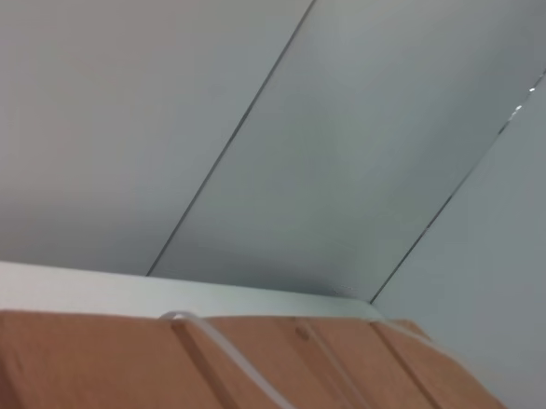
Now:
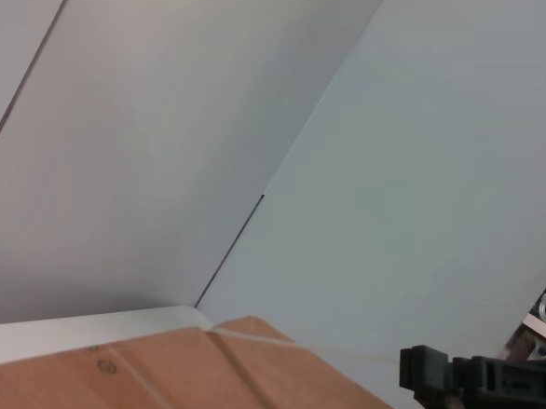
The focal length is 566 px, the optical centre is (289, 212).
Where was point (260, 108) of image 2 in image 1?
[453, 119]
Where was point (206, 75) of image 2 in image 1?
[408, 86]
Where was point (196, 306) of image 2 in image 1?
[371, 302]
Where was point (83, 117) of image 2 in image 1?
[302, 117]
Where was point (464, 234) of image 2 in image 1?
out of view
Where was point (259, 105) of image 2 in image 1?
[452, 116]
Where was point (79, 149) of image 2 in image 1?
[295, 144]
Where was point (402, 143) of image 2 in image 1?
out of view
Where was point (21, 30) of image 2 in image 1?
[268, 41]
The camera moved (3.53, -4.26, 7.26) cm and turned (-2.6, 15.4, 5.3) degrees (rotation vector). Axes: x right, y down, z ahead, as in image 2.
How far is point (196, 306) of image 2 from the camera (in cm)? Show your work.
Same point in image 1: (371, 302)
Lens distortion: small
Without the rotation = (371, 302) rotated by (2.6, -15.4, -5.3) degrees = (225, 275)
Disparity in y = 275 - 306 = -31 px
Pixels from centre = 275 - 212 = 63 px
Depth = (focal length × move down - pixels from centre × move ahead) / disparity = (566 × (-4.26) - 63 × 7.26) / (-31) = (-2411.16 - 457.38) / (-31) = -2868.54 / (-31) = 92.5 cm
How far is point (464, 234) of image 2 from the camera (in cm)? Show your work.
Same point in image 1: out of view, so can't triangulate
Depth by eye ≈ 73.5 cm
